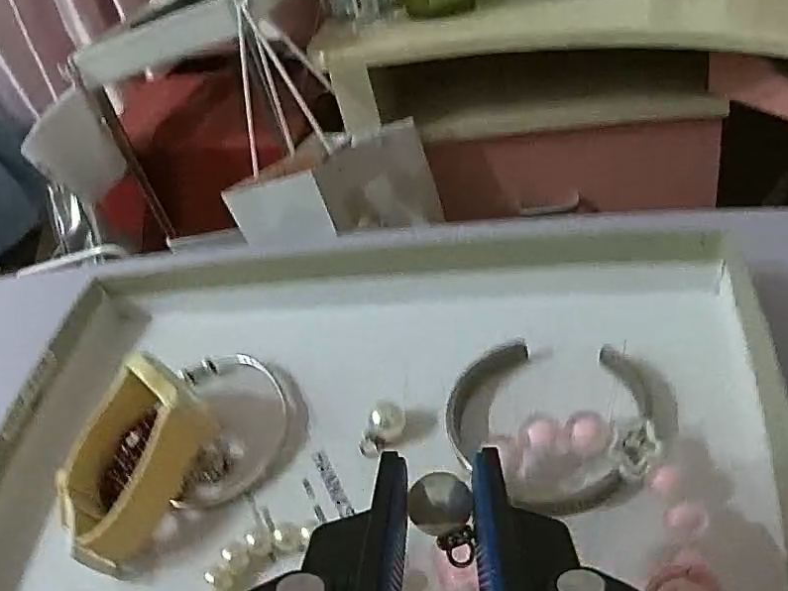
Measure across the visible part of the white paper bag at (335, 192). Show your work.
Physical span: about 19.8 cm
Opposite edges: (233, 217), (429, 170)
Apparent span = sqrt((429 - 233)^2 + (217 - 170)^2) = 202 px
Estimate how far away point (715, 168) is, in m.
0.59
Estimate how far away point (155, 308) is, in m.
0.28
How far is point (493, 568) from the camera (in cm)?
8.5
